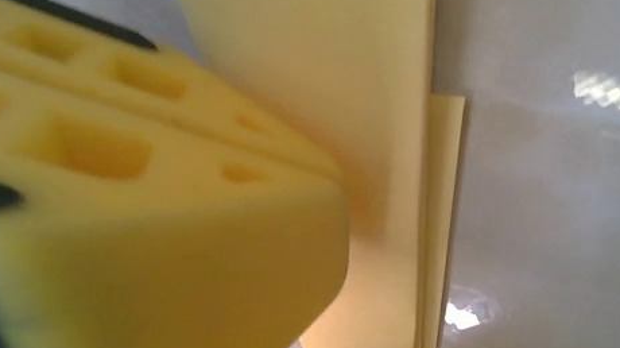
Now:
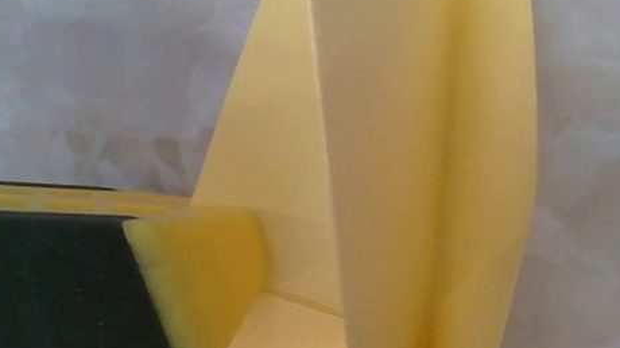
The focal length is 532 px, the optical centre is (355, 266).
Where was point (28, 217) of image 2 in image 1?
moved
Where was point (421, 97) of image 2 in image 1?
out of view
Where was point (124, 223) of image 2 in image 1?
moved
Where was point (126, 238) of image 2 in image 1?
moved
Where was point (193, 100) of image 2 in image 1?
out of view
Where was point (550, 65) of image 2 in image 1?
out of view
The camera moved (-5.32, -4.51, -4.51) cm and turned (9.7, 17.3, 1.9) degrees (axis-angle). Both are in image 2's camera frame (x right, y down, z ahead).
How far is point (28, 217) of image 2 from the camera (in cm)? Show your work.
In image 1: it moved, so can't triangulate
Estimated depth ≈ 7.7 cm
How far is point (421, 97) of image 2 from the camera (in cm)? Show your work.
In image 1: out of view, so can't triangulate
Estimated depth ≈ 12.2 cm
